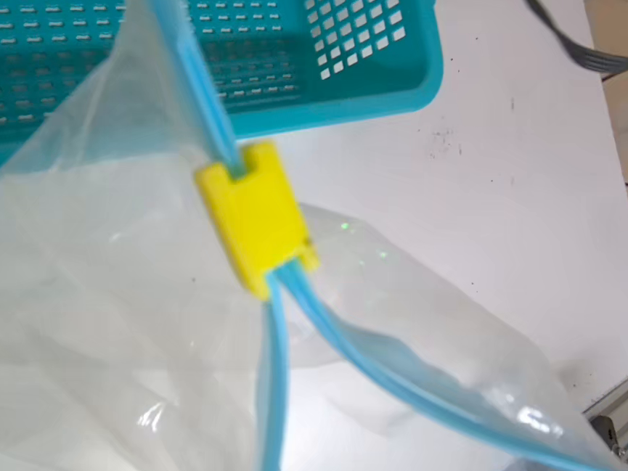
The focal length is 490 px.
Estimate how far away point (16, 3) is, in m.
0.30
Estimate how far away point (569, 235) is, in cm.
53.1
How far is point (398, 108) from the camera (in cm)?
29.9
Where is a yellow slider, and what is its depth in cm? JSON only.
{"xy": [257, 216], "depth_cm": 8.6}
